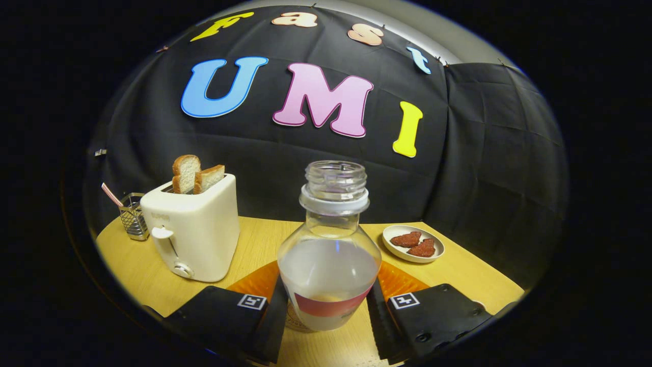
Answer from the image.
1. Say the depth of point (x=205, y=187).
21.4 cm or so.
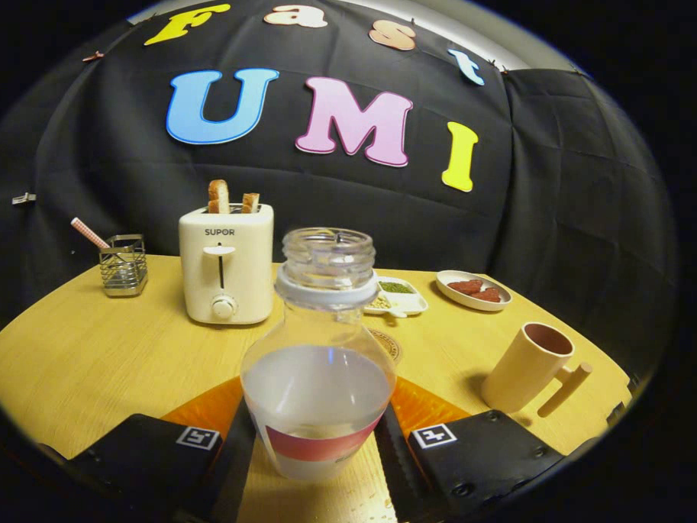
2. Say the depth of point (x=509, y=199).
98.4 cm or so.
